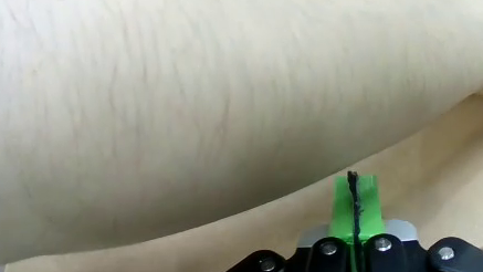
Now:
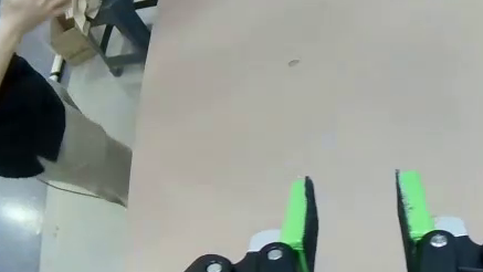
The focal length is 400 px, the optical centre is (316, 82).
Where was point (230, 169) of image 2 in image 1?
out of view
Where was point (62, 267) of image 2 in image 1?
out of view
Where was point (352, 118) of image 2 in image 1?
hidden
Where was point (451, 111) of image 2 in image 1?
out of view
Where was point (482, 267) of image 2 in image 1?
on the gripper
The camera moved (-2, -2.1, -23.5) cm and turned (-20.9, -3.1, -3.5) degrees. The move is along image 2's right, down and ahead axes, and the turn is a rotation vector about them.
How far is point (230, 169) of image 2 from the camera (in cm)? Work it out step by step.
In image 1: out of view, so can't triangulate
Depth ≈ 50.2 cm
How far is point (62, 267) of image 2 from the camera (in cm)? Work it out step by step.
In image 1: out of view, so can't triangulate
Depth ≈ 132.5 cm
